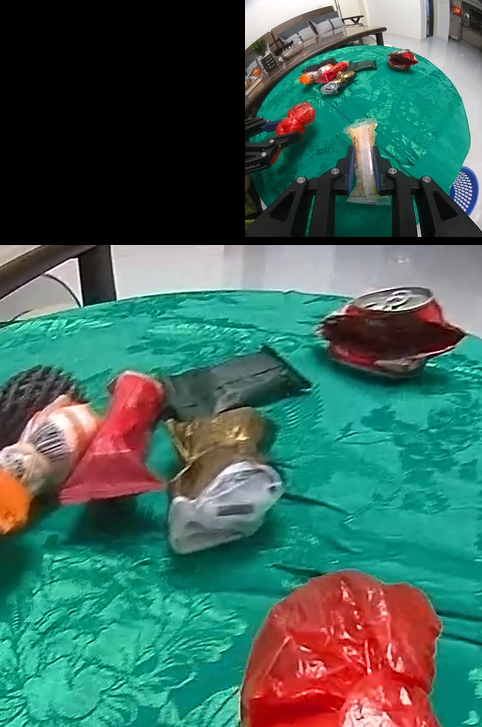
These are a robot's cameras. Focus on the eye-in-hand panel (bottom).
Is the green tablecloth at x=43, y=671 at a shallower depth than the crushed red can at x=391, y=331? Yes
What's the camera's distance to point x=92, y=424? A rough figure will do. 10 inches
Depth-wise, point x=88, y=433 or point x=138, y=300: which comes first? Point x=88, y=433
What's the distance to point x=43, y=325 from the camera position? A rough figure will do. 18 inches
